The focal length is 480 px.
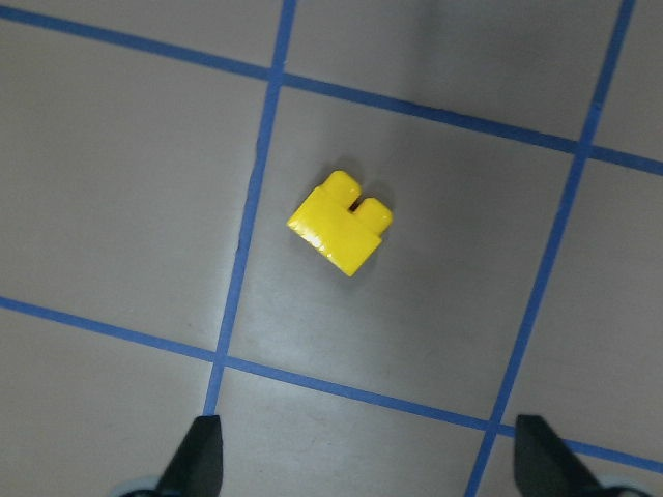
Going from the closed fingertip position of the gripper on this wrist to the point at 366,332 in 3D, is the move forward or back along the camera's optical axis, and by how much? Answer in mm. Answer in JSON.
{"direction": "forward", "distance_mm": 240}

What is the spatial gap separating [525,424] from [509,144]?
0.28m

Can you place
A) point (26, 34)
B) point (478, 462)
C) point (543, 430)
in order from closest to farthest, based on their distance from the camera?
point (543, 430)
point (26, 34)
point (478, 462)

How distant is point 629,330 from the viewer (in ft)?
1.28

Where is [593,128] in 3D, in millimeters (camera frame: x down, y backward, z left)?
(-92, -362, -195)

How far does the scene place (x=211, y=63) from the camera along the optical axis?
36.4 centimetres

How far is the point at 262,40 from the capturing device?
36.0 centimetres

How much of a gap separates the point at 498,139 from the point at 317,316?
0.657ft

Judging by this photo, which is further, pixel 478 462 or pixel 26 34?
pixel 478 462

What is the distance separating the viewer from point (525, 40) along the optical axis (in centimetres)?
35.2

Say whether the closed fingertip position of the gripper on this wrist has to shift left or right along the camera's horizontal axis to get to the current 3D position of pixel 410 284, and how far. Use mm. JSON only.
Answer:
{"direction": "right", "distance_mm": 50}

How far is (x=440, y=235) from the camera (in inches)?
15.06

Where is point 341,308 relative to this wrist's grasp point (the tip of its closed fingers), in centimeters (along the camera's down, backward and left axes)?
(-1.0, -23.8, 0.7)

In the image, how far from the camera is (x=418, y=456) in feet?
1.38

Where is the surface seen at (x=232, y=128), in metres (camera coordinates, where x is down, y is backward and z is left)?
(-0.095, -0.374, 0.079)

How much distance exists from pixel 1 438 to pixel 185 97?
0.35 m

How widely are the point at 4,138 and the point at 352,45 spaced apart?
0.937 ft

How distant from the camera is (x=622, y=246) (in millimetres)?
378

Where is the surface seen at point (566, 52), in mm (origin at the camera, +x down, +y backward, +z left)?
(-146, -353, -171)

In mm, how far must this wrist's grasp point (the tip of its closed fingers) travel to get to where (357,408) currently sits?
266

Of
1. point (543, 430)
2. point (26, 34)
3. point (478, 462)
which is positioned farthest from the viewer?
point (478, 462)

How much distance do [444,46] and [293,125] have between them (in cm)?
12.7

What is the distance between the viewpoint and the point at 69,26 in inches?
14.34

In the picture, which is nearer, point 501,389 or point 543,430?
point 543,430

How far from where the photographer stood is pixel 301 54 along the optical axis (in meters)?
0.36

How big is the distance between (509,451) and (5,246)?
0.46 metres
